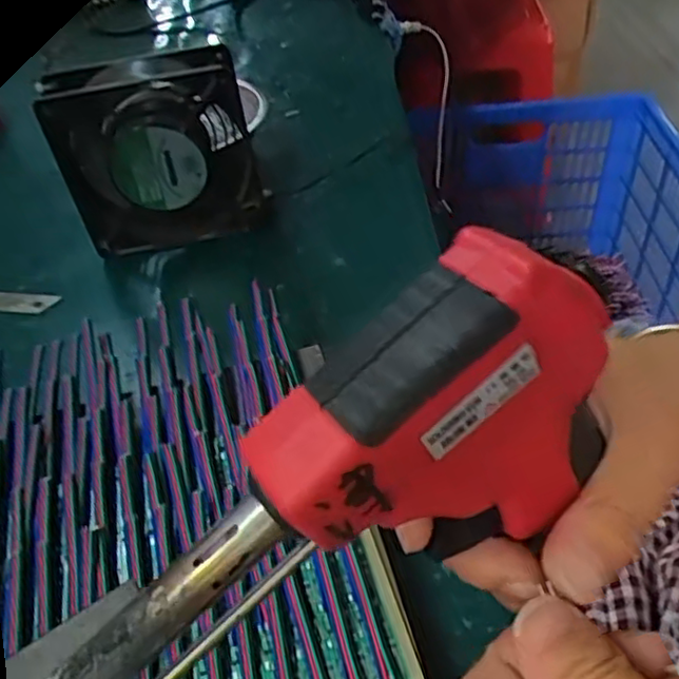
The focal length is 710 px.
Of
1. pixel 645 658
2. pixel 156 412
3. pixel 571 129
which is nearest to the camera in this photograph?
pixel 645 658

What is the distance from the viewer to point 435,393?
151 mm

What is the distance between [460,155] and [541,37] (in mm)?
367

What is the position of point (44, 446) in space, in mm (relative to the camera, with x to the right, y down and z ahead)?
(-137, 50, 329)

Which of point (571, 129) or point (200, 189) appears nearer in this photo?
point (200, 189)

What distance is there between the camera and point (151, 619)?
0.15 meters

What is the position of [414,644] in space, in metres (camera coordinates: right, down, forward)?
(0.027, 0.111, 0.256)

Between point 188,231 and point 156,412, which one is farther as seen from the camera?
point 188,231

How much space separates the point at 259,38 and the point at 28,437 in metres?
0.52

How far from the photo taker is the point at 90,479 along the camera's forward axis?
0.31 meters

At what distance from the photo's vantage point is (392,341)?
0.16 metres

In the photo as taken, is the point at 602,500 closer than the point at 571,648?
No

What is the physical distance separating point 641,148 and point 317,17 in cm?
70.1

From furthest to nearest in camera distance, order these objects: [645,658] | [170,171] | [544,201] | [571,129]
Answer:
1. [544,201]
2. [571,129]
3. [170,171]
4. [645,658]

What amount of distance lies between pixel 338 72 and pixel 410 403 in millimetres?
584

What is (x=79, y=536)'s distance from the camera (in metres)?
0.29

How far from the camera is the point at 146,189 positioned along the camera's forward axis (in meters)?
0.46

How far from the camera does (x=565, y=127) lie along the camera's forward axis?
1198 millimetres

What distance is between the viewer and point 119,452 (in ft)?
1.05

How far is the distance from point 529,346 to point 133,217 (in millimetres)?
378

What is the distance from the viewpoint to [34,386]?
36.3 centimetres

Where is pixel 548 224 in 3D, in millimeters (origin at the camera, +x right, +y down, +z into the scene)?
(399, -220, 1345)

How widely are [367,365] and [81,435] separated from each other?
22.1cm
